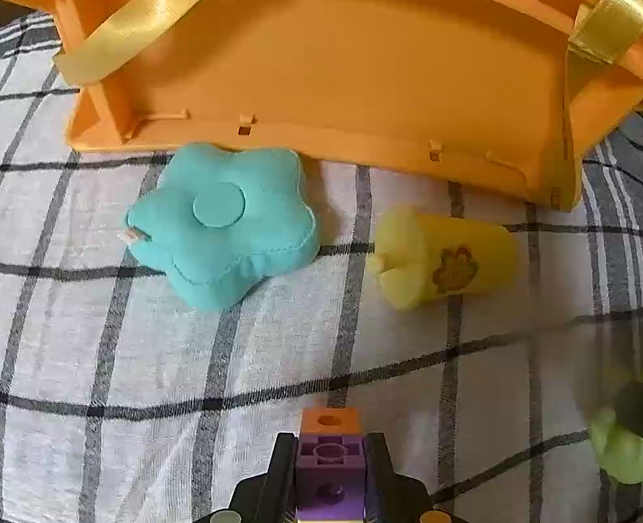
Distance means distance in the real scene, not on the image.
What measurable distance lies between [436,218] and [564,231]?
0.344 ft

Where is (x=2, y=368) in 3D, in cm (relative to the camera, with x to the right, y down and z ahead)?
(-15.1, 4.1, 14.0)

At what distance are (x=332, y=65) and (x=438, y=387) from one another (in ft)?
0.481

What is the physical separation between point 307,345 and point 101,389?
91mm

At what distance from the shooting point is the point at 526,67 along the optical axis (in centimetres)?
14.5

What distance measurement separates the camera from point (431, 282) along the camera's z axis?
6.28 inches

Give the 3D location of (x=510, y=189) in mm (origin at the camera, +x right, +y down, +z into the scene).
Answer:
(104, -44, 204)

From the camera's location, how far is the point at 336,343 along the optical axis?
6.52 inches

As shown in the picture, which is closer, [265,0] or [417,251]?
[265,0]

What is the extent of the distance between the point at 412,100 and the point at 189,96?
0.101m

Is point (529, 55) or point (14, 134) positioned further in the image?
point (14, 134)

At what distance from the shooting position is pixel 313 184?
19.1 centimetres

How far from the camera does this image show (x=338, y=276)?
17.7 centimetres

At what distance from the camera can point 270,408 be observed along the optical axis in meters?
0.152

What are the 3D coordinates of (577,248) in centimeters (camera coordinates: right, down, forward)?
(15.2, -1.4, 20.6)

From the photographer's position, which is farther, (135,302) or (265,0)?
(135,302)

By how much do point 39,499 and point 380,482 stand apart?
15.4 centimetres

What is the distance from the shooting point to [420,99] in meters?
0.175

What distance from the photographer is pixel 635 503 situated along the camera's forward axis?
152mm

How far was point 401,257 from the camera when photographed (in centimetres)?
16.6

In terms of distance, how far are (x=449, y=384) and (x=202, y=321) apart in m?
0.111
